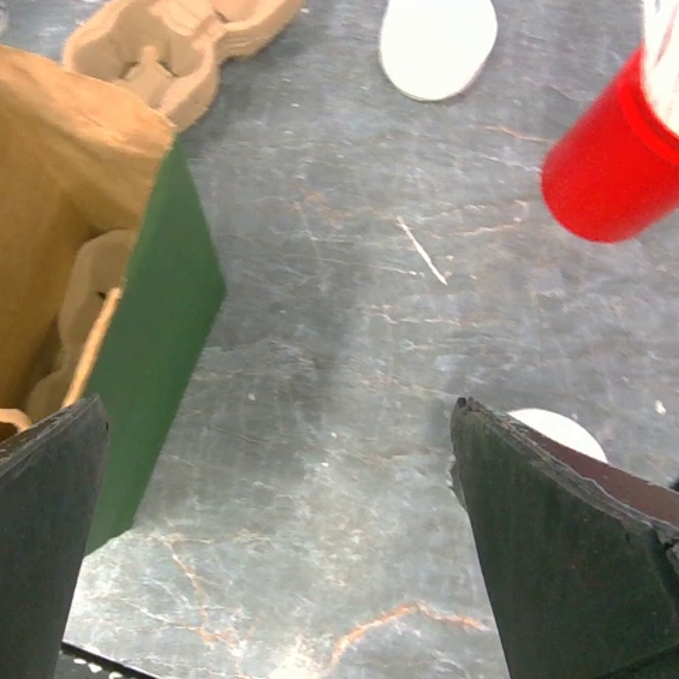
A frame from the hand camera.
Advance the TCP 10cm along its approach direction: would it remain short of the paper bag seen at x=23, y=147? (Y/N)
Y.
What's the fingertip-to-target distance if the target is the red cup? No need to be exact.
About 40cm.
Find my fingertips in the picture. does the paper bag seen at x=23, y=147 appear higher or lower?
Higher.
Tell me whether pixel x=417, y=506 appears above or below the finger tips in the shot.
Below.
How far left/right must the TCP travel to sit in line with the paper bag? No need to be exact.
Left by 13cm.
